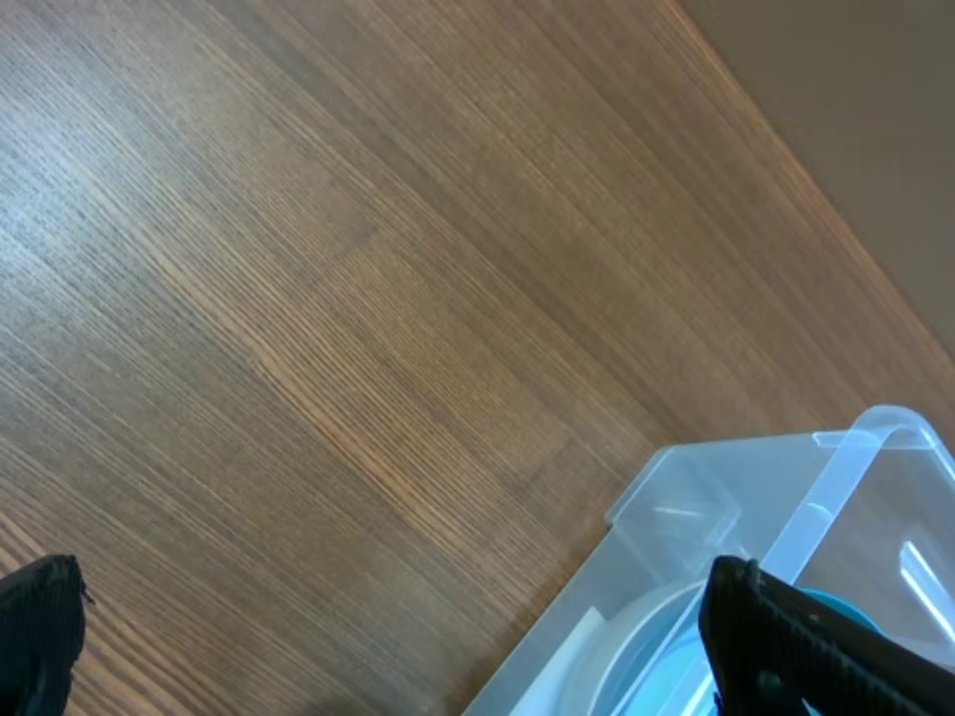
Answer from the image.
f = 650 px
| the container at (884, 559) ahead of fingertips along the approach axis | 18.2 cm |
| hand lateral shift for the container | right by 25.4 cm |
